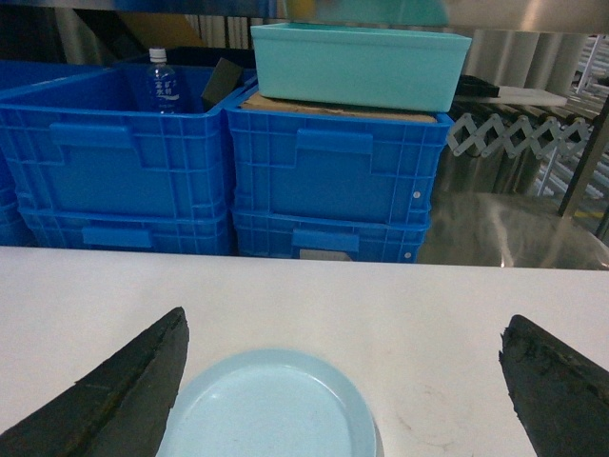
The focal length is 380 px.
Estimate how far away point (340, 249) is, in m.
0.605
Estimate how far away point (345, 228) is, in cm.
59.8
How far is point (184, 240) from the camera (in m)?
0.591
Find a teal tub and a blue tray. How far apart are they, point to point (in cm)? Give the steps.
Teal tub: at (361, 62), depth ≈ 54.9 cm
Blue tray: at (268, 412), depth ≈ 35.6 cm
Offset across the image ≈ 43.3 cm
Depth offset = 54.9 − 35.6 = 19.3 cm
Distance = √(offset across the image² + depth offset²) = √(43.3² + 19.3²) = 47.4 cm
